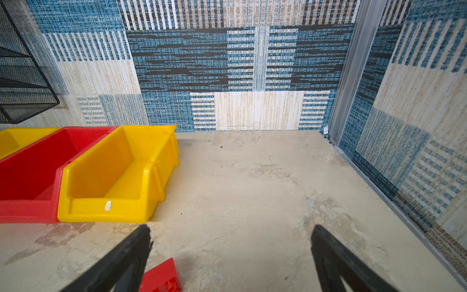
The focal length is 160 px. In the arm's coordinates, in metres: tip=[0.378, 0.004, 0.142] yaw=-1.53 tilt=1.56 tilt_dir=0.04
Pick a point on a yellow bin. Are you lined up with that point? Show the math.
Yellow bin: at (114, 180)
Spot straight below the gripper: below the image
Offset right in the image: about -0.218 m
Offset up in the image: about 0.184 m
Image right, in the arm's axes = (cos(yaw), sin(yaw)) = (cos(-1.53), sin(-1.53)) = (0.041, -0.999)
Image up, in the arm's axes = (-sin(yaw), cos(yaw)) = (0.999, 0.041)
Move = offset right * image right + offset up * image up = -0.218 * (0.041, -0.999) + 0.184 * (0.999, 0.041) = (0.175, 0.225) m
Goal = tip + move = (0.378, 0.004) + (0.175, 0.225) = (0.553, 0.229) m
Distance to move = sqrt(0.175^2 + 0.225^2) = 0.285 m
Lined up (within 0.02 m)? 0.285 >= 0.02, so no
